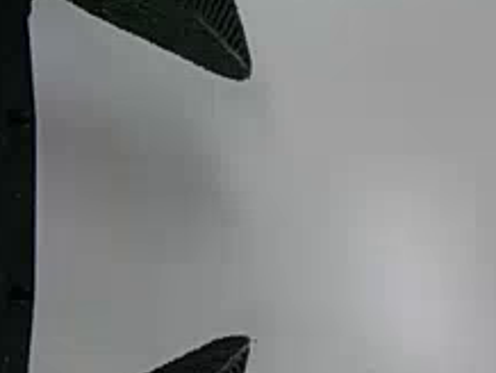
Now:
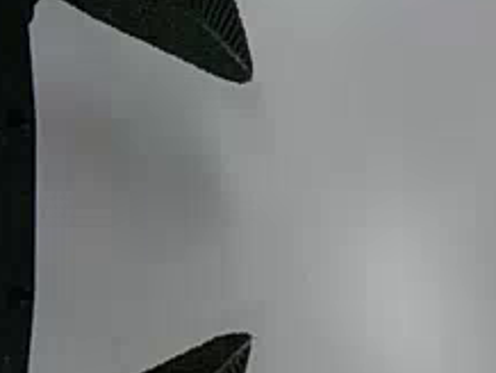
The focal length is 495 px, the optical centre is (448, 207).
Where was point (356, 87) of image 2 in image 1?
[331, 27]
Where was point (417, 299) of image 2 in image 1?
[408, 259]
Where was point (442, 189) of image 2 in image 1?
[431, 143]
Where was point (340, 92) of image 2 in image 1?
[313, 31]
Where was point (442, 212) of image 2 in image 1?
[432, 168]
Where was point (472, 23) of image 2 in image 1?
out of view
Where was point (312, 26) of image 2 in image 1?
out of view
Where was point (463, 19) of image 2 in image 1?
out of view
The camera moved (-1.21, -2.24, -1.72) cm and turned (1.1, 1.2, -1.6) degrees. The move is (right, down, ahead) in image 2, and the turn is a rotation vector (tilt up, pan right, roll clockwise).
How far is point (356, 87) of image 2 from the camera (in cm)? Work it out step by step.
Match in image 1: (331, 27)
Lens distortion: small
With the camera's turn undone = (331, 27) rotated by (-1.1, -1.2, 1.6) degrees = (326, 33)
Parallax in y = 33 − 87 = -54 px
Pixels from centre = 33 − 207 = -174 px
Depth = (focal length × move down − pixels from centre × move ahead) / parallax = (495 × (-2.24) − (-174) × (-1.72)) / (-54) = (-1108.8 − 299.28) / (-54) = -1408.08 / (-54) = 26.1 cm
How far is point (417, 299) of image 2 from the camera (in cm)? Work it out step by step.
Match in image 1: (408, 259)
Lens distortion: small
With the camera's turn undone = (408, 259) rotated by (-1.1, -1.2, 1.6) degrees = (396, 267)
Parallax in y = 267 − 299 = -32 px
Pixels from centre = 267 − 207 = 60 px
Depth = (focal length × move down − pixels from centre × move ahead) / parallax = (495 × (-2.24) − 60 × (-1.72)) / (-32) = (-1108.8 − (-103.2)) / (-32) = -1005.6 / (-32) = 31.4 cm
